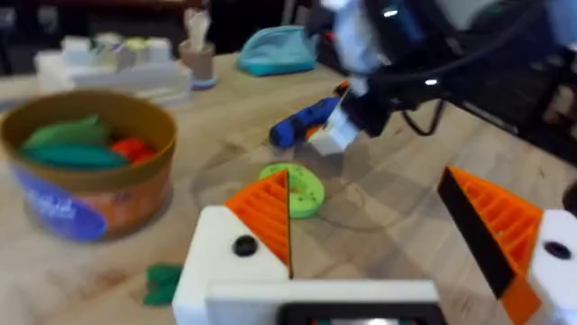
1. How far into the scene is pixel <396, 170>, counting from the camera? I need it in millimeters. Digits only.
559
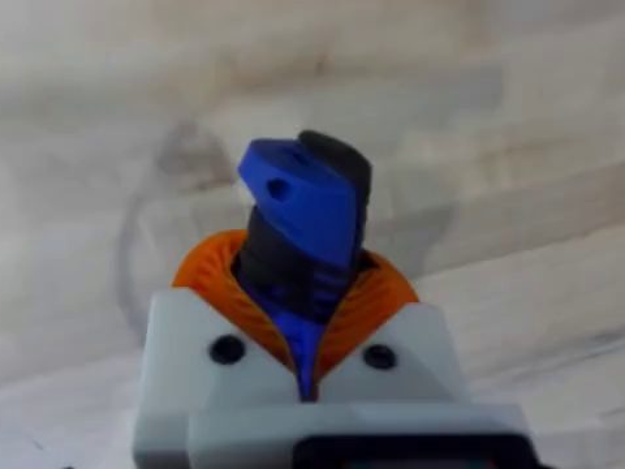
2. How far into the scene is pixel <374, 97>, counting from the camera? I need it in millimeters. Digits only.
315
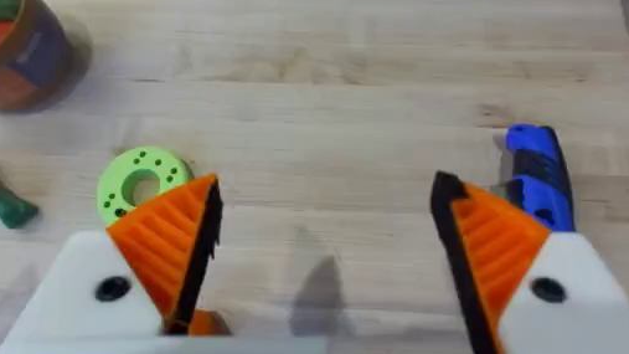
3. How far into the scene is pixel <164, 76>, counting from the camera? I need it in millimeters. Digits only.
496
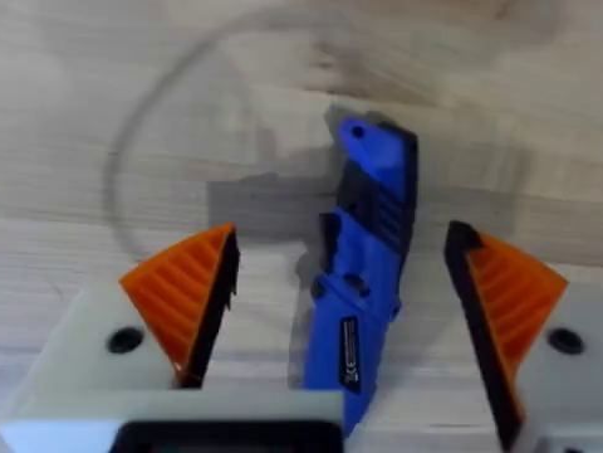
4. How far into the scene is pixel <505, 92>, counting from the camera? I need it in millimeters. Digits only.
264
